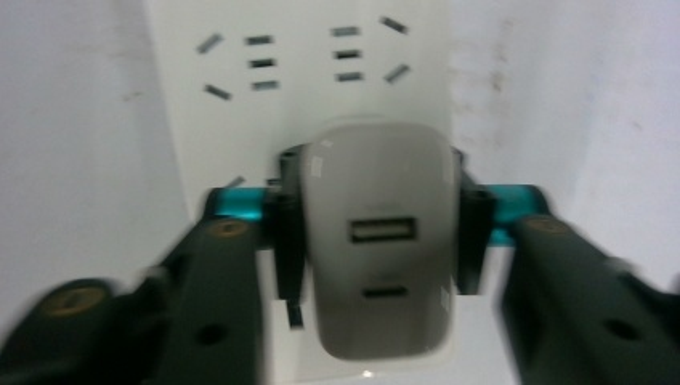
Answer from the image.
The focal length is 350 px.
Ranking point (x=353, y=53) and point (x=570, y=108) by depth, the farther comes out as point (x=570, y=108).
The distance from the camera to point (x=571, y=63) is 0.131 m.
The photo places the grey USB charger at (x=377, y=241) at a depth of 0.088 m.
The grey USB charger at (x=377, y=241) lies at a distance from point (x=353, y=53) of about 0.055 m.
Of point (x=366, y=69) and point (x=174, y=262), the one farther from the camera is point (x=366, y=69).
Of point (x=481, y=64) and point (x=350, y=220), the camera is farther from point (x=481, y=64).
